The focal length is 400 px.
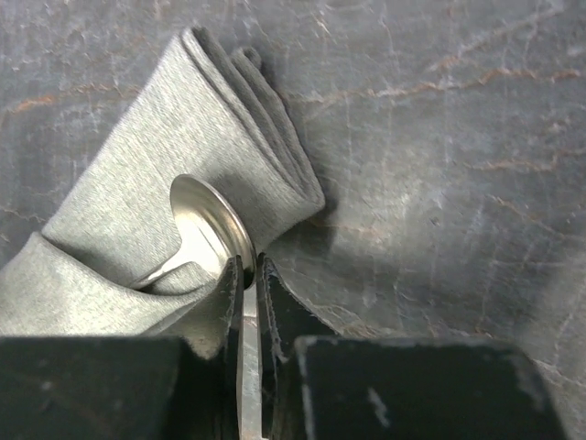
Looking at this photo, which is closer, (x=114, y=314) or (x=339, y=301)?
(x=339, y=301)

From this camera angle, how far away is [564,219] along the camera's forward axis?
11.6 cm

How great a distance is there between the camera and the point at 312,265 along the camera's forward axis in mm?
157

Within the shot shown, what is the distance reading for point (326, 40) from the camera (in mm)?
150

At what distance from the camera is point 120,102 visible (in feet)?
0.71

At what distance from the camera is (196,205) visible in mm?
145

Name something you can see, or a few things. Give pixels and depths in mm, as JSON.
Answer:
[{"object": "napkin case", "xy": [146, 175], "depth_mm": 175}, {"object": "spoon", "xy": [204, 215], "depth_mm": 144}]

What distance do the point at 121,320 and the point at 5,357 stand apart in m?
0.17

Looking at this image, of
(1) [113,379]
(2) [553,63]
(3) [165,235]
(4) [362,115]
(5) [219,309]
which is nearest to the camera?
(1) [113,379]

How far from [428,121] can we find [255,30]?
0.274 feet

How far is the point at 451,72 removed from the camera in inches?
5.06

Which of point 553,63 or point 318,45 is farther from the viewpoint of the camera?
point 318,45

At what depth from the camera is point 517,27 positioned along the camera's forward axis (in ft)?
0.39

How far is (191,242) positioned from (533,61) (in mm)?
127

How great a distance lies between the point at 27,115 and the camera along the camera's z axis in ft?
0.90

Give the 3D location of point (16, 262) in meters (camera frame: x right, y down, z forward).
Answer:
(-0.174, 0.027, 0.232)

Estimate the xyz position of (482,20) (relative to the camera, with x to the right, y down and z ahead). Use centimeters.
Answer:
(5.6, -6.0, 12.4)

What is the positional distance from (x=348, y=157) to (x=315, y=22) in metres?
0.05
